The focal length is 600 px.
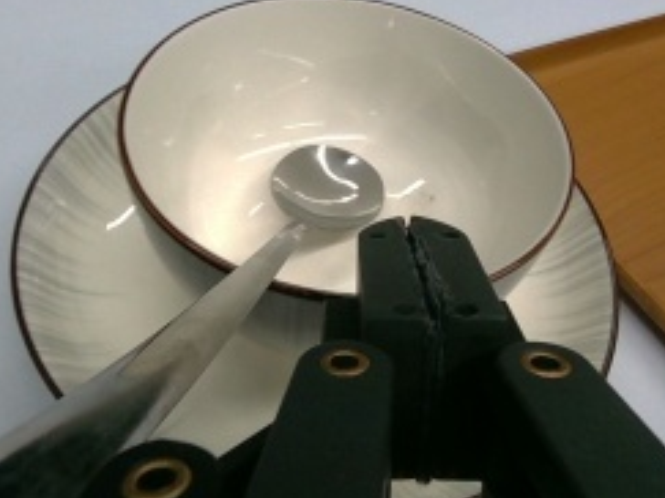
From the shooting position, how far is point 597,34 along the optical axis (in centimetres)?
30.9

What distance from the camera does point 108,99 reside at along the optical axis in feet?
0.673

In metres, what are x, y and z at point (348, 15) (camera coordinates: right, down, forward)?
(0.005, -0.075, 0.187)

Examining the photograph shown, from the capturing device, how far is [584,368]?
0.071 m

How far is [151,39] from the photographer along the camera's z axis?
0.284 metres

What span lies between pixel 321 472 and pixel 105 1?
304 millimetres

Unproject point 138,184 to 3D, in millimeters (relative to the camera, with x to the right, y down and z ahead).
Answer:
(-42, -14, 131)

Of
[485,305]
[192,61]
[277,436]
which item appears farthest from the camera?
[192,61]

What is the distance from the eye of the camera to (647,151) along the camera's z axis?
0.882 ft

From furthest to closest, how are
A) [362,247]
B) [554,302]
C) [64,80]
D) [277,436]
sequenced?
[64,80] → [554,302] → [362,247] → [277,436]

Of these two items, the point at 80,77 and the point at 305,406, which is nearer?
the point at 305,406

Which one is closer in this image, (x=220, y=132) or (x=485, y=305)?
(x=485, y=305)

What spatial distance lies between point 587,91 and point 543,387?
0.265 m

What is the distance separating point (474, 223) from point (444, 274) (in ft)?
0.299

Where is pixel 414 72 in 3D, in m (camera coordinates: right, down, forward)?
(0.027, -0.057, 0.190)

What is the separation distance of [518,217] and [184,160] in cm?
9.4

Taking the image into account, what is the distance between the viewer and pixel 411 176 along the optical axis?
19.7 cm

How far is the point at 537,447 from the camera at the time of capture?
0.201 ft

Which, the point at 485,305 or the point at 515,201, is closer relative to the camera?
the point at 485,305

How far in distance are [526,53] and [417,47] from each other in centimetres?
12.9

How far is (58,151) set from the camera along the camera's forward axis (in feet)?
0.622

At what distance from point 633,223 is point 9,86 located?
26.9 centimetres

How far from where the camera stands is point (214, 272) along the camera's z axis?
0.337 ft
